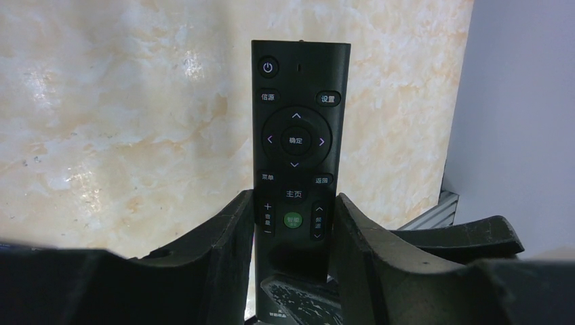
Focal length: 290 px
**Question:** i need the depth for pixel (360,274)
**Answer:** I'd say 9.0 centimetres.

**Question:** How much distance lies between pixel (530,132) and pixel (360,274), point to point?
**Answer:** About 55.9 centimetres apart.

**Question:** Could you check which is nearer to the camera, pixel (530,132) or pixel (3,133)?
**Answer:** Going with pixel (3,133).

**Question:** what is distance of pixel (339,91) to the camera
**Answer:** Depth: 11.7 centimetres.

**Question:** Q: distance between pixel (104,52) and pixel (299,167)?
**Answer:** That's roughly 17.5 centimetres.

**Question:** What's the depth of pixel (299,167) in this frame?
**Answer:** About 12.8 centimetres from the camera.

